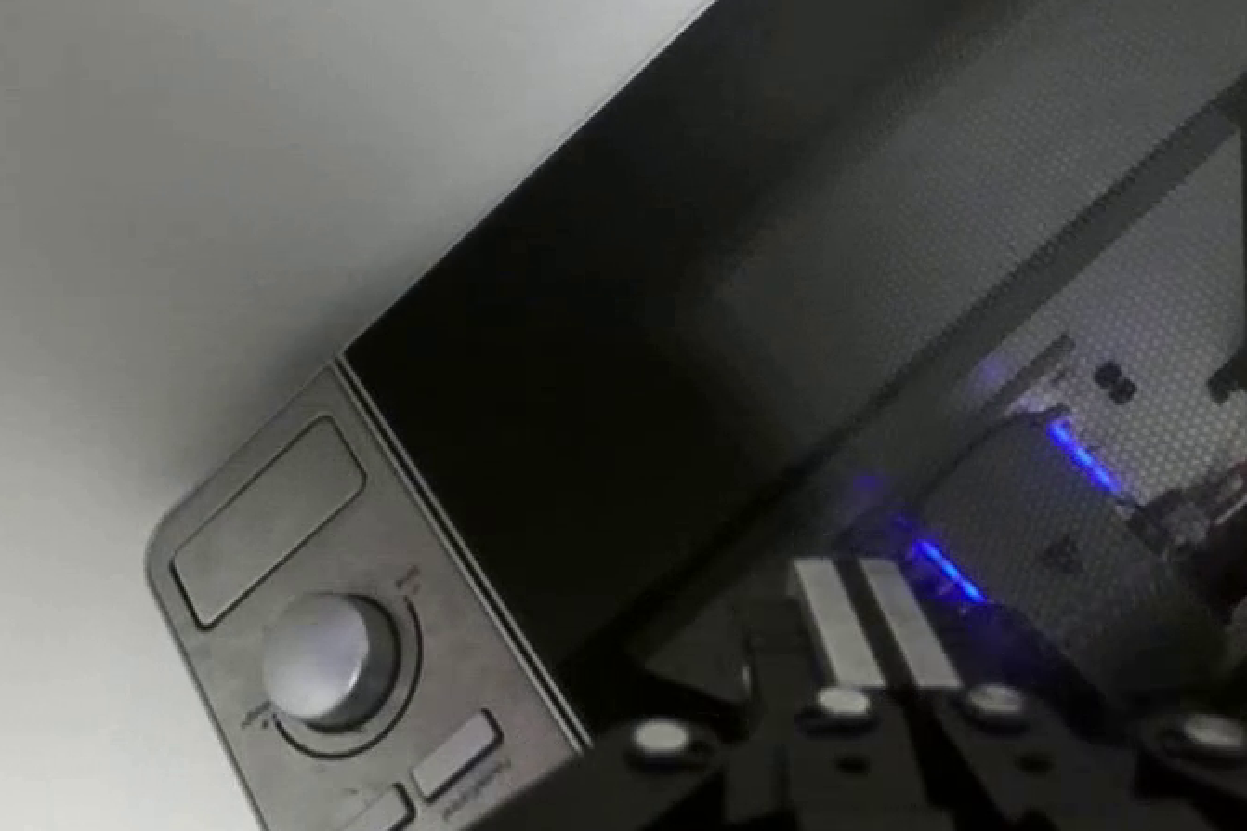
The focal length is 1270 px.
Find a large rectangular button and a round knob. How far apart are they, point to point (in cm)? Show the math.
Large rectangular button: pixel (471, 744), depth ≈ 28.2 cm
Round knob: pixel (329, 655), depth ≈ 29.2 cm
Gap in the image plane ≈ 3.8 cm
Depth gap = 29.2 − 28.2 = 1.0 cm
Distance = √(gap in the image plane² + depth gap²) = √(3.8² + 1.0²) = 3.9 cm
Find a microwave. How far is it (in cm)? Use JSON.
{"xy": [1156, 264], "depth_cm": 25.6}
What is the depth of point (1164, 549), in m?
0.241
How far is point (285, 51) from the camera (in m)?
0.277
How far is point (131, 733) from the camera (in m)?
0.432
